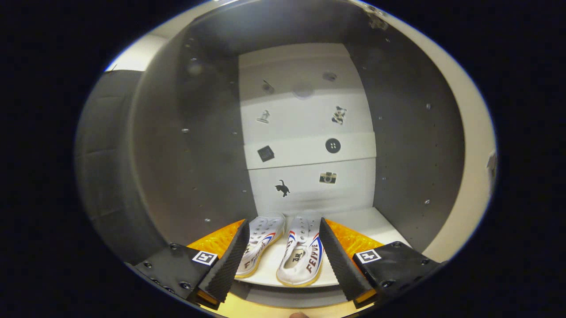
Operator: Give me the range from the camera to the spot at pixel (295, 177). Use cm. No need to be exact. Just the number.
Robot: 35
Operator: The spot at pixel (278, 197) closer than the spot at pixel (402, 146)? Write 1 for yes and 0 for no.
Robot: 0
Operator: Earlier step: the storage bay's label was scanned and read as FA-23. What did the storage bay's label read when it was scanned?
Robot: It read FA-23.
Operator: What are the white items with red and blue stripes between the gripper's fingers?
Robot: They are a pair of shoes.
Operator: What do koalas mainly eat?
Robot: Koalas mainly eat eucalyptus leaves.
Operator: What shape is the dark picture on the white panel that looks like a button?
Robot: Round
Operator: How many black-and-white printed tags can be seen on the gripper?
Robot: There are two tags on the gripper.
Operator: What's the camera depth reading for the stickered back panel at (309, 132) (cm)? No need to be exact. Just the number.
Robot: 34
